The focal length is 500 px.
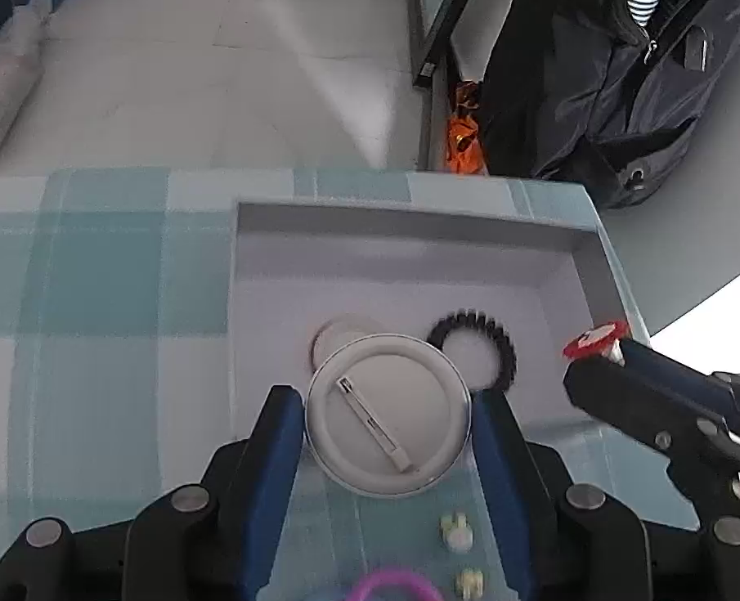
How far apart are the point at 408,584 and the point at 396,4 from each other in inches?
55.60

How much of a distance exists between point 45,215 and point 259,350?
14.1 centimetres

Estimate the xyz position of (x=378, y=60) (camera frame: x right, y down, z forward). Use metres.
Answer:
(0.016, -0.552, 1.073)

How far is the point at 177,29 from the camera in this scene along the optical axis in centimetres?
96.1

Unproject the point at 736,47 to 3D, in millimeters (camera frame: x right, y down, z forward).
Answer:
(315, -216, 308)

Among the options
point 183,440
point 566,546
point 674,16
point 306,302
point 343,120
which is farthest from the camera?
point 343,120

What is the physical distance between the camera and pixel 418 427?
0.120 m

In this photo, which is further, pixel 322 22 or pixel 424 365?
pixel 322 22

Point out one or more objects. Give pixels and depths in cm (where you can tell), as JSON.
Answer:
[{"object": "grey tray", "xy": [410, 222], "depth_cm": 22.2}, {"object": "round white badge", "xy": [390, 419], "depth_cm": 12.1}, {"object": "black beaded bracelet", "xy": [477, 345]}, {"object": "black backpack", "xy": [656, 26], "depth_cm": 33.6}, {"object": "checked cloth", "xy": [59, 345], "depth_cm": 20.3}, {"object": "small white disc", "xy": [341, 334]}]

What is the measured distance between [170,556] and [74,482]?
15.5cm

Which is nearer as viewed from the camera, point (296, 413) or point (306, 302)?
point (296, 413)

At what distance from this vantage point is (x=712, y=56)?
322 mm

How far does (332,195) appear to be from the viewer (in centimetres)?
28.3

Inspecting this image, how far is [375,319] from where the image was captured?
25.1 centimetres

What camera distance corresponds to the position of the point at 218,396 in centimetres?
21.7

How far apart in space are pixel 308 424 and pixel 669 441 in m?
0.100

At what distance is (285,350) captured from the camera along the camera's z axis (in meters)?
0.231

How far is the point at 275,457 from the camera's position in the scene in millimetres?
94
